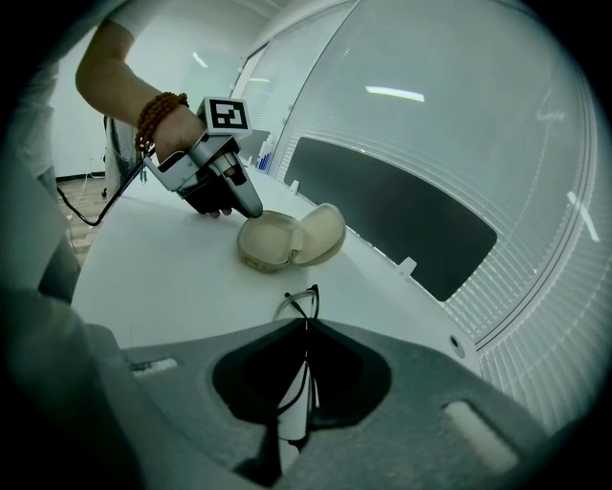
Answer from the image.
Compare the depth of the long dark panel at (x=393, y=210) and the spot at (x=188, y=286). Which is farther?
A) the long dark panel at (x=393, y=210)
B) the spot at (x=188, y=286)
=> A) the long dark panel at (x=393, y=210)
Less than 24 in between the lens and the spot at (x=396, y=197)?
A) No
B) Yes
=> B) Yes
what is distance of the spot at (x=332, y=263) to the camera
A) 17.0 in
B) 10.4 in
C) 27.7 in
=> B) 10.4 in
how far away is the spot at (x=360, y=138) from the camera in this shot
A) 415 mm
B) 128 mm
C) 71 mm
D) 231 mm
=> A) 415 mm
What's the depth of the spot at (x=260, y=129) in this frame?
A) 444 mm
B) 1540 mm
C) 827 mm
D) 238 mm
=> C) 827 mm
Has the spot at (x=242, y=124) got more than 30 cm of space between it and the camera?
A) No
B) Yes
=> A) No
